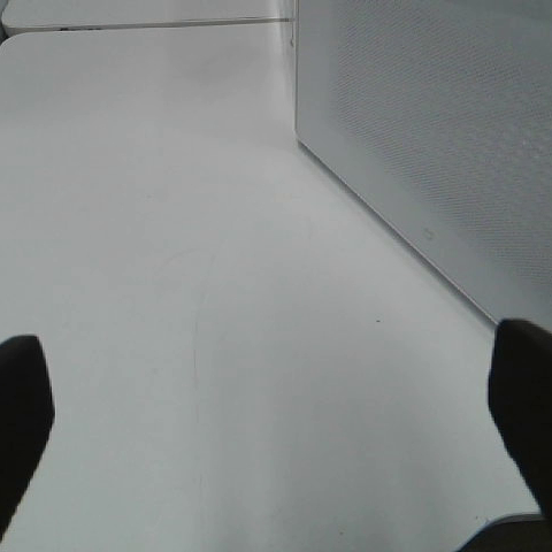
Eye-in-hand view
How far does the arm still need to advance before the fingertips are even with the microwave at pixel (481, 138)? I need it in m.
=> 0.241 m
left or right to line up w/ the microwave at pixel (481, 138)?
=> Right
